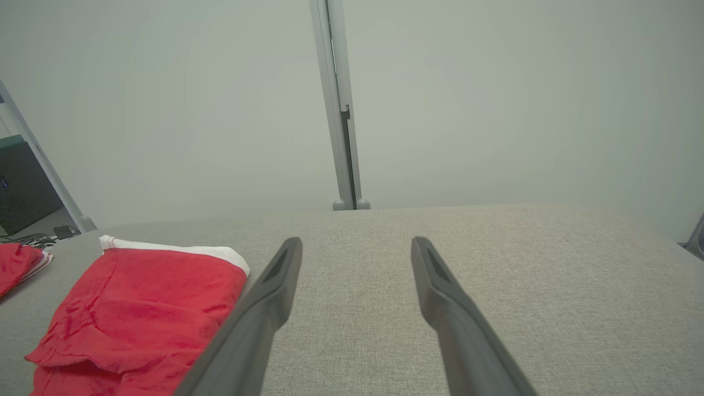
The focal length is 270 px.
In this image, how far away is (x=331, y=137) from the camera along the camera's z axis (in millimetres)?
734

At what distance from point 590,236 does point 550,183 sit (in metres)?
0.448

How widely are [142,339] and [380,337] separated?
20.2cm

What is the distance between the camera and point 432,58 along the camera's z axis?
60.7 centimetres

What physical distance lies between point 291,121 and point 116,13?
0.494 meters

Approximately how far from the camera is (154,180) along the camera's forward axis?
868mm

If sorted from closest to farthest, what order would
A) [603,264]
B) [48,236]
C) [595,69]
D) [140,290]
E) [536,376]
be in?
[536,376] < [140,290] < [603,264] < [595,69] < [48,236]

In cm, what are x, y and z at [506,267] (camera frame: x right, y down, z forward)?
(17.4, 5.3, 30.2)

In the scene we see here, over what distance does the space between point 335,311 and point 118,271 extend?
231 mm

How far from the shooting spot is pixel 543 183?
2.347 ft

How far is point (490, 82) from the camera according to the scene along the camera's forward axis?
61.5 centimetres

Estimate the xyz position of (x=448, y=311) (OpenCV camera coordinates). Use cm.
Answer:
(2.7, 2.5, 7.5)

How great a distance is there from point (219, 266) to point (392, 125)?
1.822 feet

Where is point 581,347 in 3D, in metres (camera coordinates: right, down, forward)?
(0.187, 0.103, 0.214)

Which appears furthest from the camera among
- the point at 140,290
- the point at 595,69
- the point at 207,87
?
the point at 207,87

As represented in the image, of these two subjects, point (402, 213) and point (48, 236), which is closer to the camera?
point (402, 213)

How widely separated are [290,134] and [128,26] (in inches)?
18.37

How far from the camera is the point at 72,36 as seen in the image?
667mm

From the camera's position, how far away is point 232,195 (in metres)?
0.863

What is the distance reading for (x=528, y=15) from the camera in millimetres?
541

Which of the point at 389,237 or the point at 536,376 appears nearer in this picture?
the point at 536,376

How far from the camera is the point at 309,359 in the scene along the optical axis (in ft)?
0.756

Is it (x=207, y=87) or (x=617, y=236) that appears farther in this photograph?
(x=207, y=87)
